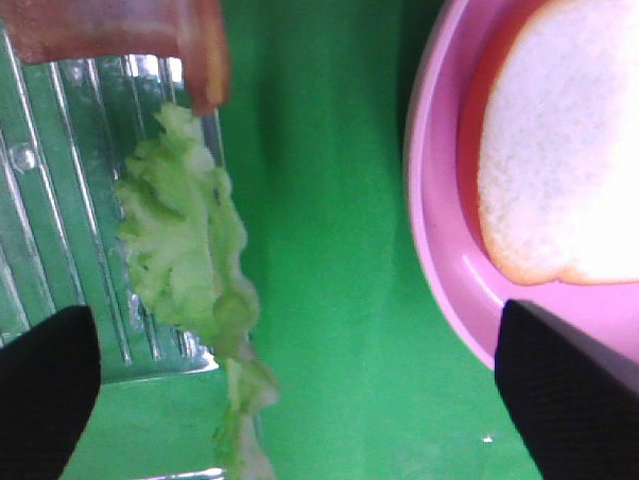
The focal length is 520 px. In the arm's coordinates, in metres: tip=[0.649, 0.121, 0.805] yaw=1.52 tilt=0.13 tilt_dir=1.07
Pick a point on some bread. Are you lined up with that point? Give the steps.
Bread: at (557, 124)
Where the gripper would land: (271, 209)
Gap right in the picture ≈ 0.081 m
Gap up in the picture ≈ 0.037 m
Picture right, in the arm's axes = (cos(yaw), sin(yaw)) = (cos(1.52), sin(1.52)) = (0.051, 0.999)
Picture up, in the arm's axes = (-sin(yaw), cos(yaw)) = (-0.999, 0.051)
Move = gap right · picture right + gap up · picture up = 0.081 · (0.051, 0.999) + 0.037 · (-0.999, 0.051) = (-0.033, 0.083) m
New position = tip + move = (0.649, 0.121) + (-0.033, 0.083) = (0.616, 0.204) m
Length of the move = √((-0.033)² + 0.083²) = 0.089 m
Lined up (within 0.02 m)? 0.089 ≥ 0.02, so no
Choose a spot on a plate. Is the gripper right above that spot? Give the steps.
Plate: at (470, 289)
Where the gripper would land: (271, 209)
Gap right in the picture ≈ 0.069 m
Gap up in the picture ≈ -0.025 m
Picture right, in the arm's axes = (cos(yaw), sin(yaw)) = (cos(1.52), sin(1.52)) = (0.051, 0.999)
Picture up, in the arm's axes = (-sin(yaw), cos(yaw)) = (-0.999, 0.051)
Move = gap right · picture right + gap up · picture up = 0.069 · (0.051, 0.999) + (-0.025) · (-0.999, 0.051) = (0.028, 0.068) m
New position = tip + move = (0.649, 0.121) + (0.028, 0.068) = (0.677, 0.189) m
Length of the move = √(0.028² + 0.068²) = 0.074 m
Lined up (within 0.02 m)? 0.074 ≥ 0.02, so no
